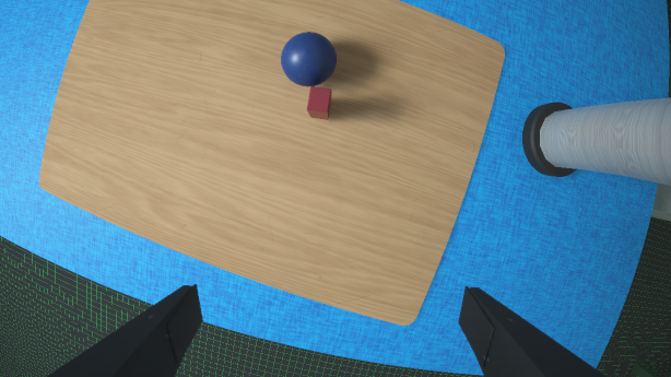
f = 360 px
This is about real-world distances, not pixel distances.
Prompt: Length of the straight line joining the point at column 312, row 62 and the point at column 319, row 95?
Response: 4 centimetres

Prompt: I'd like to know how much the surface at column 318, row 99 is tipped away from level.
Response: 0°

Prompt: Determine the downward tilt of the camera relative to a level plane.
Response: 85°

